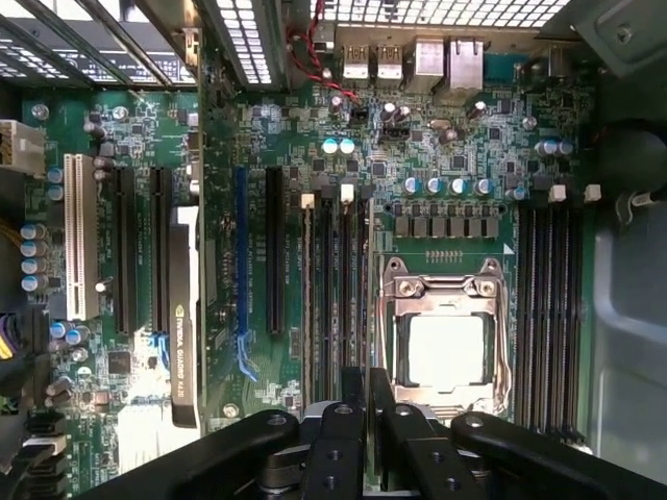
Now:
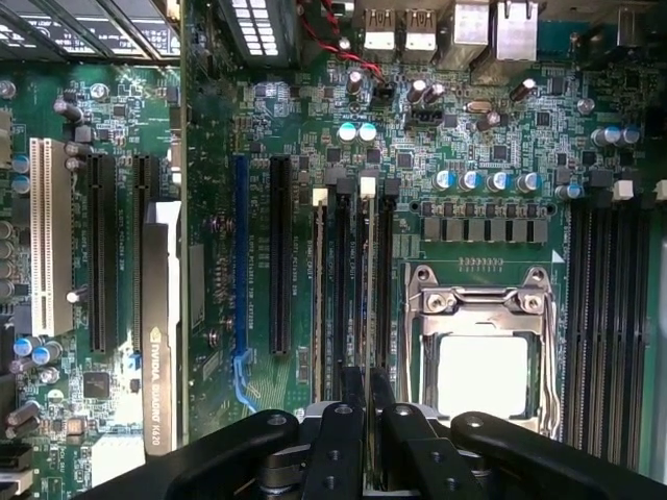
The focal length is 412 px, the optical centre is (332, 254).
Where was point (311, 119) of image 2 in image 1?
[299, 135]
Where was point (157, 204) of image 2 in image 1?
[179, 209]
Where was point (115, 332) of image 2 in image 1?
[135, 317]
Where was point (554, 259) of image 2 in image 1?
[506, 251]
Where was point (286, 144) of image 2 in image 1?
[278, 156]
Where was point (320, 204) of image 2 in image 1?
[308, 207]
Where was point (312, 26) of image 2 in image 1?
[299, 59]
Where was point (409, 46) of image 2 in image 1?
[380, 75]
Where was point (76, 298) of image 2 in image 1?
[103, 288]
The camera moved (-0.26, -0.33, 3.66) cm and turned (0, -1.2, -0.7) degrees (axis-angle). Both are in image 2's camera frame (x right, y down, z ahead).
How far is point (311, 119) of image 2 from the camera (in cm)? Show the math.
Same point in image 1: (299, 135)
Lens distortion: small
Without the rotation = (299, 135) rotated by (0, 1.2, 0.7) degrees = (309, 135)
Disparity in y = 135 - 119 = 16 px
Pixels from centre = 135 - 254 = -119 px
Depth = (focal length * move down - pixels from centre * move ahead) / disparity = (412 * (-0.33) - (-119) * 3.66) / 16 = (-135.96 - (-435.54)) / 16 = 299.58 / 16 = 18.7 cm
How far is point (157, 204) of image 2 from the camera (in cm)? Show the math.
Same point in image 1: (179, 209)
Lens distortion: small
Without the rotation = (179, 209) rotated by (0, 1.2, 0.7) degrees = (189, 208)
Disparity in x = 189 - 157 = 32 px
Pixels from centre = 189 - 332 = -143 px
Depth = (focal length * move right - pixels from centre * move ahead) / disparity = (412 * (-0.26) - (-143) * 3.66) / 32 = (-107.12 - (-523.38)) / 32 = 416.26 / 32 = 13.0 cm
